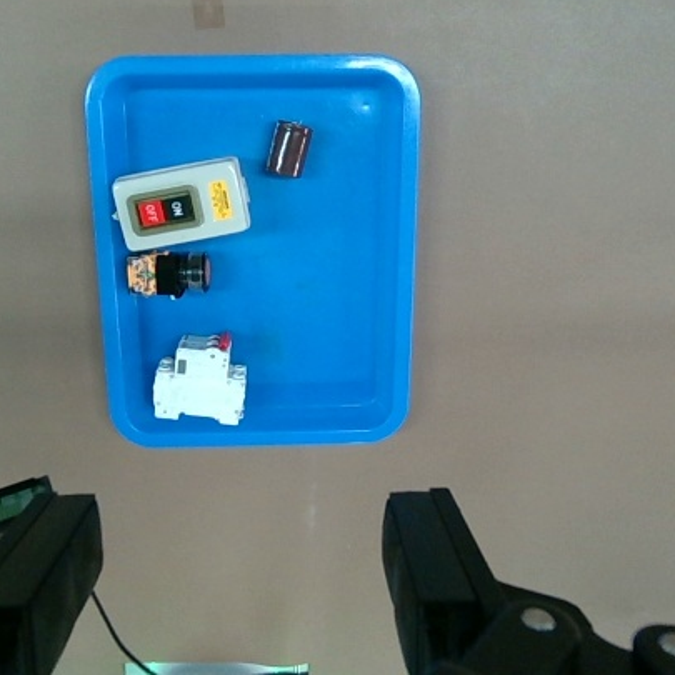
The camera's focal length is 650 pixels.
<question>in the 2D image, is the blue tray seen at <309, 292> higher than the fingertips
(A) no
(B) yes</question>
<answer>B</answer>
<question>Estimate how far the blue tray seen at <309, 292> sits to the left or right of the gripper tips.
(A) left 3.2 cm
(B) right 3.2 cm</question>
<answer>B</answer>
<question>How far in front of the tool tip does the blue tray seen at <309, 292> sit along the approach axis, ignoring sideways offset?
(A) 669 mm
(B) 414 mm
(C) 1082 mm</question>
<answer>B</answer>
